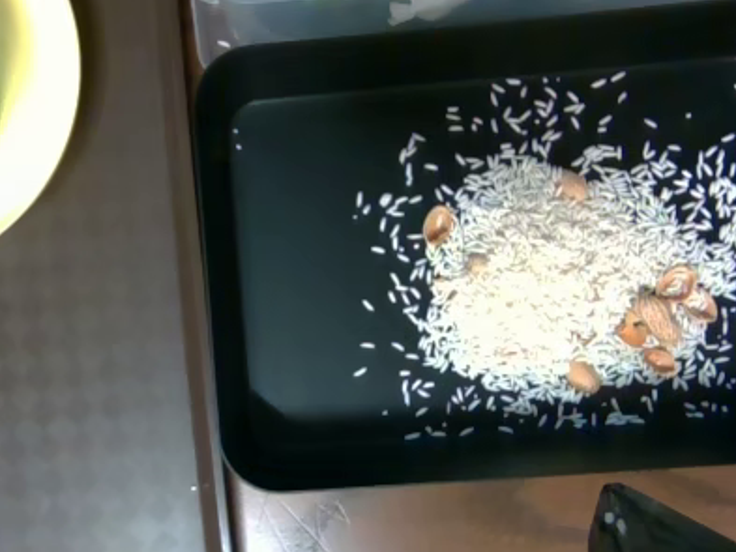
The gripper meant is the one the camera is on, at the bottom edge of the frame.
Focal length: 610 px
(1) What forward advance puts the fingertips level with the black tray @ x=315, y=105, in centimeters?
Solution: approximately 23.1 cm
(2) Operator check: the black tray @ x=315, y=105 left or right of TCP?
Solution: right
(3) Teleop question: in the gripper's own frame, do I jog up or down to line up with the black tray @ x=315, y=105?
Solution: up
